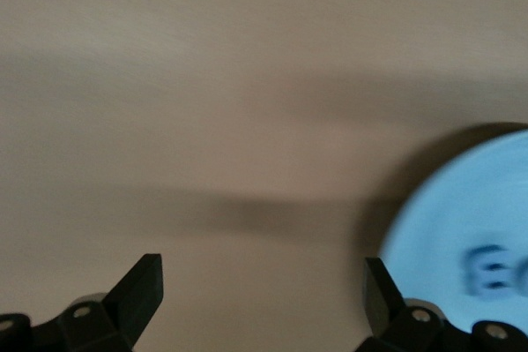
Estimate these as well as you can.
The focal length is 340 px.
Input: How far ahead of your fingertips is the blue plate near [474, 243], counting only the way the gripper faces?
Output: approx. 2.4 in
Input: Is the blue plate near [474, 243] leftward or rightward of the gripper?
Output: right
